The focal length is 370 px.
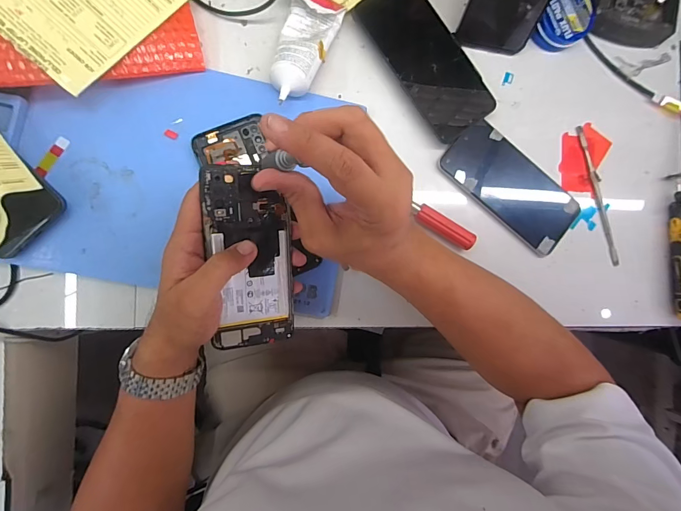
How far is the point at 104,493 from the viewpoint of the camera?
0.33m

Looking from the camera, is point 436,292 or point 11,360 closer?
point 436,292

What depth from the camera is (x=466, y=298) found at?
0.31 m

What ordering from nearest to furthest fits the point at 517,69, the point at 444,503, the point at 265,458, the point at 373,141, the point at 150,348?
the point at 373,141, the point at 444,503, the point at 150,348, the point at 265,458, the point at 517,69

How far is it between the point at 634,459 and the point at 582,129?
33.3 cm

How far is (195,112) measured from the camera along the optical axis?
0.36m

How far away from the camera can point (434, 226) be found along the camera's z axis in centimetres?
38.0

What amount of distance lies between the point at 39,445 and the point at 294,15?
0.52 meters

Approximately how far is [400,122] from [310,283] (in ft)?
0.64

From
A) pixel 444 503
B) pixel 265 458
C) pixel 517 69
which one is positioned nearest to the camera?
pixel 444 503

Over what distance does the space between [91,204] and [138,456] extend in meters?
0.23

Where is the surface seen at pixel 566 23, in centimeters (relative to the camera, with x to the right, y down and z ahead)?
(24.3, -25.0, 39.8)

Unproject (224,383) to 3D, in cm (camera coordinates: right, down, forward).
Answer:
(-16.7, 18.6, 53.5)

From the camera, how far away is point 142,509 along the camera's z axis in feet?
1.09

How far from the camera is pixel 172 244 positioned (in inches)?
11.47

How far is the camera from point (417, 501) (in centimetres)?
27.6

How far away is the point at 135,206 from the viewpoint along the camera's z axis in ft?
1.16

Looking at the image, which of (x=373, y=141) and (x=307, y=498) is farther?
(x=307, y=498)

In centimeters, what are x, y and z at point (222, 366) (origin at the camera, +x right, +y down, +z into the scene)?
(-17.3, 16.3, 54.1)

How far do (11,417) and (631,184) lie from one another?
0.71m

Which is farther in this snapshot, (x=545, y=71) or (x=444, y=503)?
(x=545, y=71)

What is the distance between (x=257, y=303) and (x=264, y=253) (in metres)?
0.04

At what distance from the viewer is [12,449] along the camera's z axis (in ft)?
1.15
